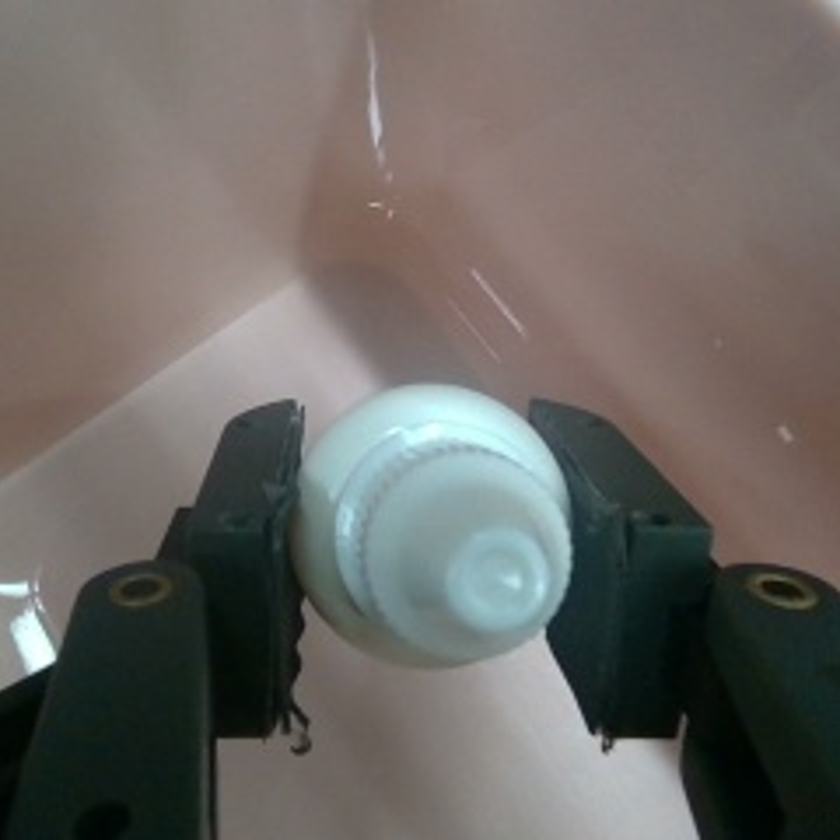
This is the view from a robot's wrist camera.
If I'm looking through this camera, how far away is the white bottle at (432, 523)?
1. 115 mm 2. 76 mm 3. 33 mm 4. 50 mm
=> 2
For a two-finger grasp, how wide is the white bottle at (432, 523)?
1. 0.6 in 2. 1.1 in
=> 2
